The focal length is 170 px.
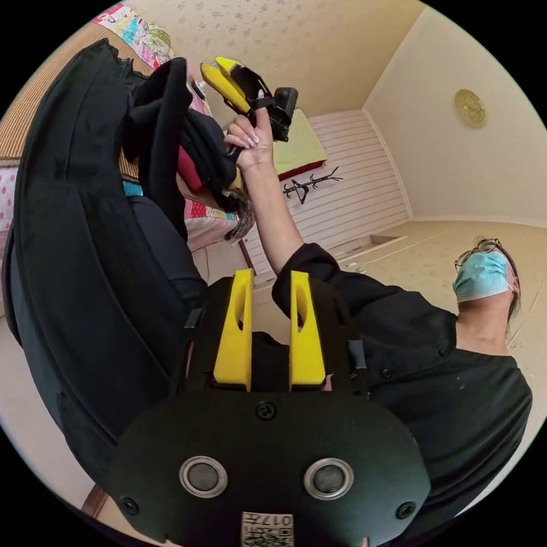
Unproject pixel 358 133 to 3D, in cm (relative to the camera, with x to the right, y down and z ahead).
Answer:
(144.2, -240.0, 219.9)

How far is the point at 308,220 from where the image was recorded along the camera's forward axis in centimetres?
269.4

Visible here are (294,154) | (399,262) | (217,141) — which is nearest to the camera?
(217,141)

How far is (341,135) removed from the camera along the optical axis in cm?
223.9

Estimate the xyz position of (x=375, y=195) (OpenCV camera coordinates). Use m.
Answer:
(1.718, -1.320, 2.482)

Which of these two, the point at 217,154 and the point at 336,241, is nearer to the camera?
the point at 217,154

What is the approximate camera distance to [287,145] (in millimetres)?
2098

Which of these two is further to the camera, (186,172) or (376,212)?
(376,212)

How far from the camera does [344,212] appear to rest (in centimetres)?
260.4

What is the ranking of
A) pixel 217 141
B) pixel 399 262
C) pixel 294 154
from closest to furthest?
pixel 217 141 < pixel 399 262 < pixel 294 154

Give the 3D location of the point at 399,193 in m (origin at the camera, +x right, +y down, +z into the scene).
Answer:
(2.237, -1.426, 2.433)

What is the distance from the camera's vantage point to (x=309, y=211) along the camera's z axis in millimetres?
2652

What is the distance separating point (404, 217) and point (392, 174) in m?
0.798

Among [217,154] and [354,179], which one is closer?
[217,154]

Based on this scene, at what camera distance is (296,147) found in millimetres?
2110

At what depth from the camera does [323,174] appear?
2.459 metres

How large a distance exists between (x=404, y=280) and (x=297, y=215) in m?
2.030

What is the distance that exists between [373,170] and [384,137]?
2.473 ft

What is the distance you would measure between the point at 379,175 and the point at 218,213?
2.937 metres

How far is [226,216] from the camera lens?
3.003ft

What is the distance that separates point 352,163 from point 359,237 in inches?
49.32

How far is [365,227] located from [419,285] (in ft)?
6.957

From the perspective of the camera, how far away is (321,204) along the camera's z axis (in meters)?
2.600
